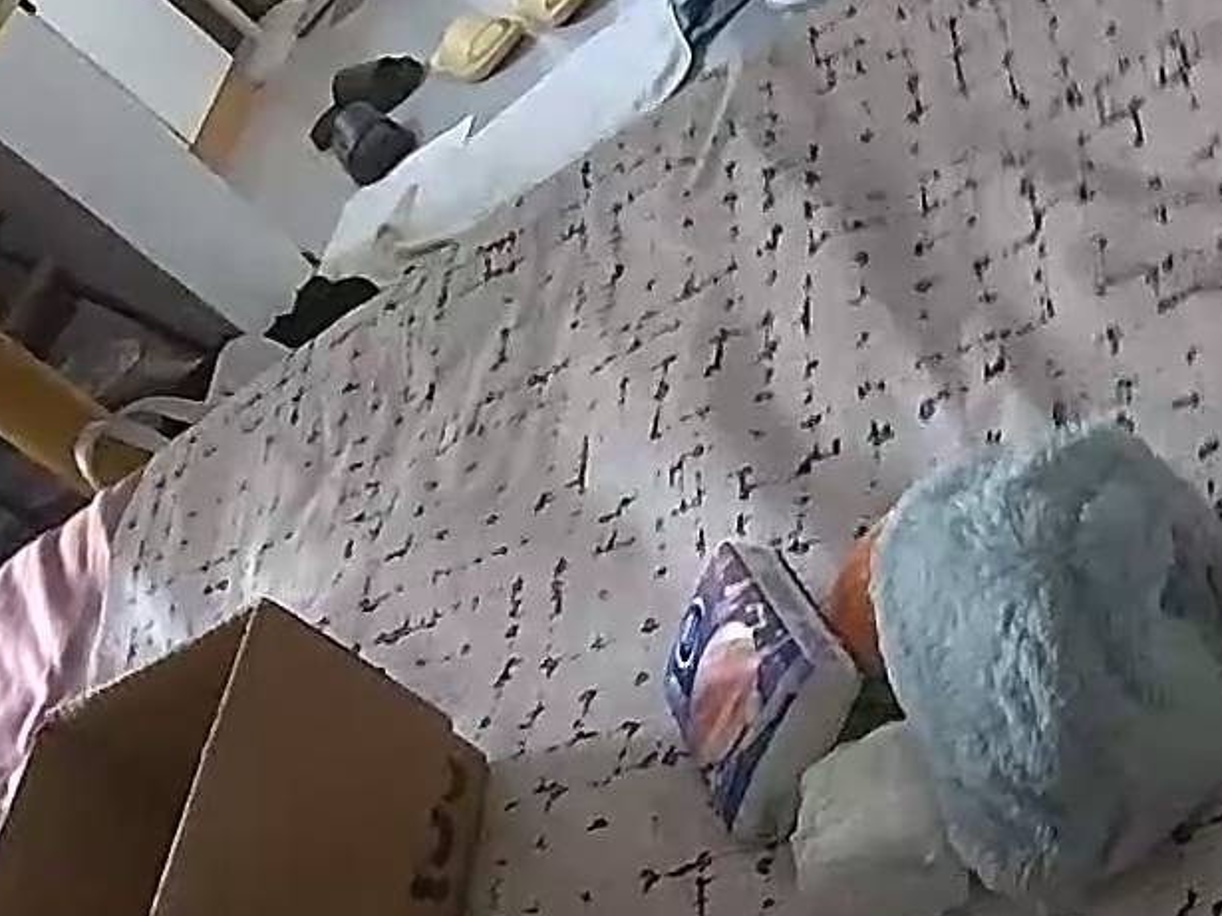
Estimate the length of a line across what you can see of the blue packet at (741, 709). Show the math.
Real size ≈ 5.7 cm
Edges: (703, 786), (804, 585)
Size in pixels = √((804 − 703)² + (786 − 585)²) = 225 px
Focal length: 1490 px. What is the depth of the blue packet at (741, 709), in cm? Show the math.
Depth = focal length × real size / size in pixels = 1490 × 5.7 / 225 = 37.7 cm
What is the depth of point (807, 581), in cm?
41.6
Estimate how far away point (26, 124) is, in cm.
170.5
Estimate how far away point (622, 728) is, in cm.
44.3
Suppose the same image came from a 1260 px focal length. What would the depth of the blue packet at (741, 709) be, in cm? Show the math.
Depth = focal length × real size / size in pixels = 1260 × 5.7 / 225 = 31.9 cm
